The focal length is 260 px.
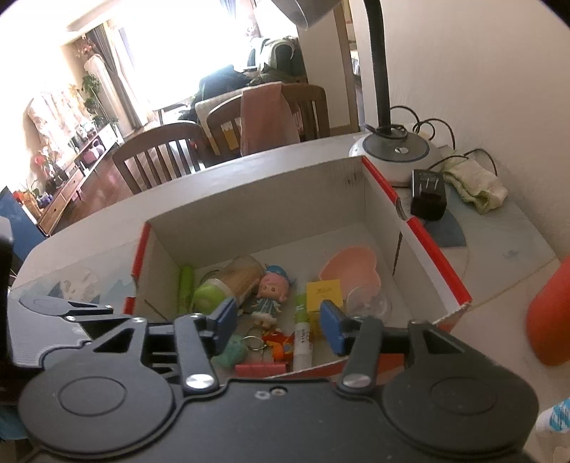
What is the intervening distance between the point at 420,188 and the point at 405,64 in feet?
1.69

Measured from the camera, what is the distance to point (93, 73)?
2.95 metres

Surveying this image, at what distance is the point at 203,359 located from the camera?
0.216 feet

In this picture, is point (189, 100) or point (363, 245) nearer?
point (363, 245)

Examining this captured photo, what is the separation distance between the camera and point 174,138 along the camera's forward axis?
901mm

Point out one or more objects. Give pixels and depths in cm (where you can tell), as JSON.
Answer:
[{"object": "red bottle", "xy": [549, 313]}, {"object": "green cloth", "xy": [477, 185], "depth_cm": 34.2}, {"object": "black power adapter", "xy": [429, 199], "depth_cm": 30.9}]

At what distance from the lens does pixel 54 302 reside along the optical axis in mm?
141

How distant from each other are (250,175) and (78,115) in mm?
4227

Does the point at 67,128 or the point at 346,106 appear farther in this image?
the point at 67,128

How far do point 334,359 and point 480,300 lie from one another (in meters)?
0.19

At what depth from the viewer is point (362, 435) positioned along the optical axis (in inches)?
1.55

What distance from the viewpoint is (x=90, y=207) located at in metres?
2.56

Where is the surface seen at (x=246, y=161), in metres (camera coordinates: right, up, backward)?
(-0.070, 0.175, -0.556)

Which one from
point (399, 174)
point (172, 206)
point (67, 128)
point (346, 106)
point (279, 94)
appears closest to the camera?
point (399, 174)

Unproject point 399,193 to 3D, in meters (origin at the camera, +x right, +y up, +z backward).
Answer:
(0.190, 0.077, -0.387)

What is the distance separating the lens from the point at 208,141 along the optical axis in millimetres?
939

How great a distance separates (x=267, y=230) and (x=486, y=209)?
336mm

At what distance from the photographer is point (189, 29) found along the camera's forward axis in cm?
321.7
